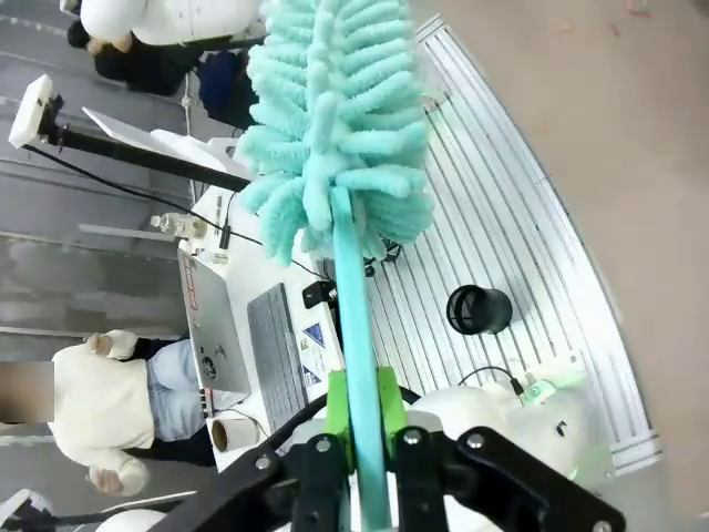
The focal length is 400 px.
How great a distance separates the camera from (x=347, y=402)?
0.13 metres

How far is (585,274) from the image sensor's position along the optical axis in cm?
57.5

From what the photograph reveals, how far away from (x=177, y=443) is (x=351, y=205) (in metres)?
1.60

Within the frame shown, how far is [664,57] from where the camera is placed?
1.239 feet

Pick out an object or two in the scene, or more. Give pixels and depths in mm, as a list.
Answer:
- handle [352,321]: 136 mm

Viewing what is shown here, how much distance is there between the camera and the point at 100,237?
95.95 inches

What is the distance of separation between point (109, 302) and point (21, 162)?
136.7cm

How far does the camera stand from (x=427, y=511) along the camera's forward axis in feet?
0.26

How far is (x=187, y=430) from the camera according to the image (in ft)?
4.44

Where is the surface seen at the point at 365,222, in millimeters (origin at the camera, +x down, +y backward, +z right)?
(-21, -165, 4)

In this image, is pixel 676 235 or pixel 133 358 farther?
pixel 133 358

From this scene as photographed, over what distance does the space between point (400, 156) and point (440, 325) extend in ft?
2.00

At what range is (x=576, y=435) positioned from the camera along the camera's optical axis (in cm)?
48.1

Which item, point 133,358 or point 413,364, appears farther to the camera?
point 133,358

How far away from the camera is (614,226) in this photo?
429 millimetres

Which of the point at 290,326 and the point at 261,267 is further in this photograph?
the point at 261,267

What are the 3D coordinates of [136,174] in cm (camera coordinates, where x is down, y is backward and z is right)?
(-79.6, -281.7, -175.8)

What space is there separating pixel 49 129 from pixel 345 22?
0.29 m
